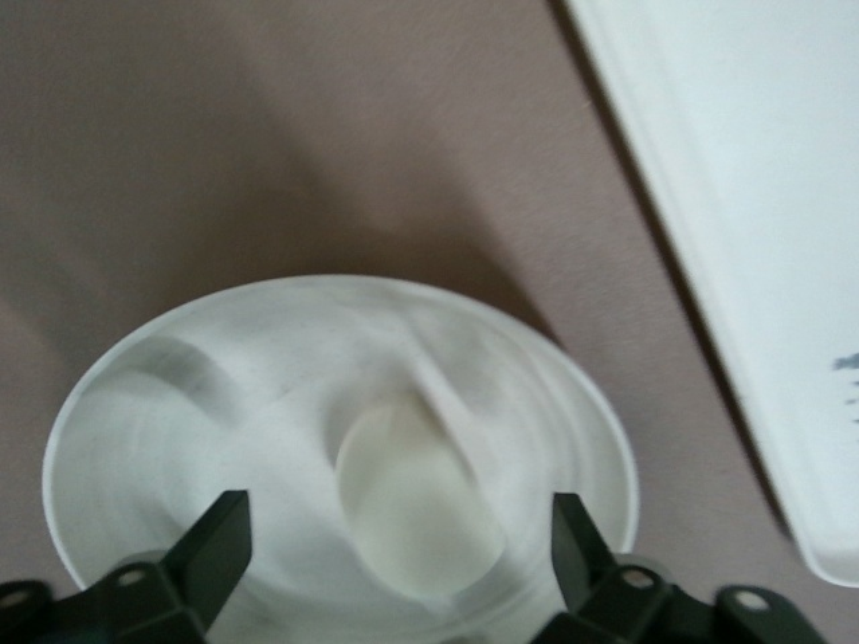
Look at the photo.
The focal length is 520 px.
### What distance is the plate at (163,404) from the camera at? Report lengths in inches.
It's about 6.7 inches away.

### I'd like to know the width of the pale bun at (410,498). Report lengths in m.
That'd be about 0.047 metres.

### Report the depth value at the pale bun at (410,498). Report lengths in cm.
Somewhere near 17.2 centimetres.

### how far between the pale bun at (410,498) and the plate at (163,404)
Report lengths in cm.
About 8.7 centimetres, straight-line.

